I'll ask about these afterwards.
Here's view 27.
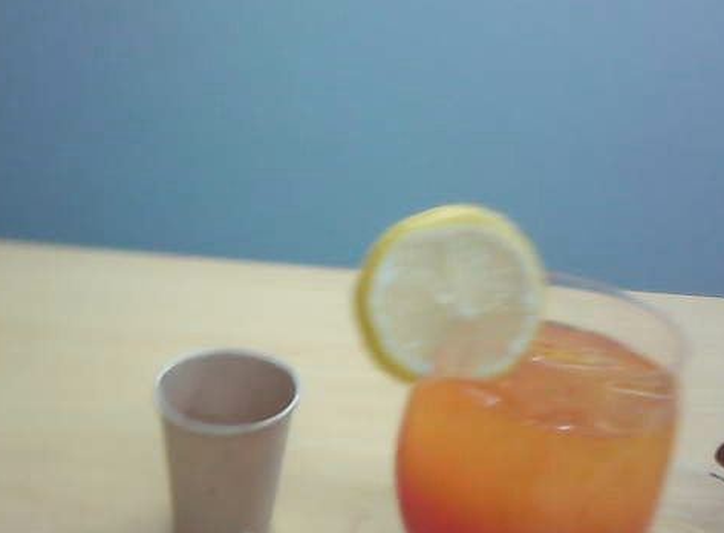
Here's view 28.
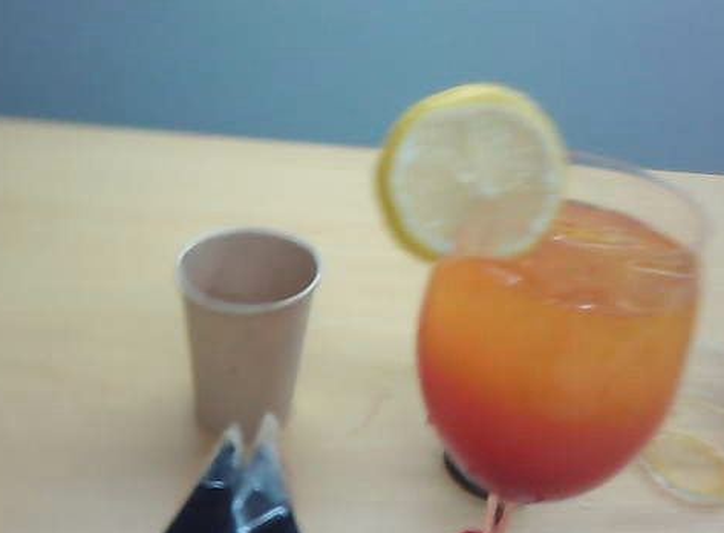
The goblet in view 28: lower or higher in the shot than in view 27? higher
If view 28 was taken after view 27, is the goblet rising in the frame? yes
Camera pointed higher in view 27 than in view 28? yes
